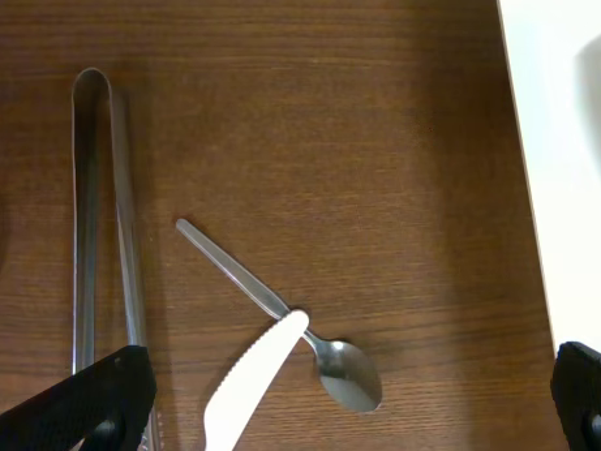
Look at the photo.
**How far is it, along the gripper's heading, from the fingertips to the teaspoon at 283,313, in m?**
0.108 m.

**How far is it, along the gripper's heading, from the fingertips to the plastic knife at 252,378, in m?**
0.089 m.

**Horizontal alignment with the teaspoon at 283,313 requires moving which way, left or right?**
Left.

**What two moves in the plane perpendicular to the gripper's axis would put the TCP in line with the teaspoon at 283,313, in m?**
Left: 0.038 m, then down: 0.072 m.

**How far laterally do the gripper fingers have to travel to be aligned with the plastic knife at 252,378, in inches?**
Left: 2.1 in.

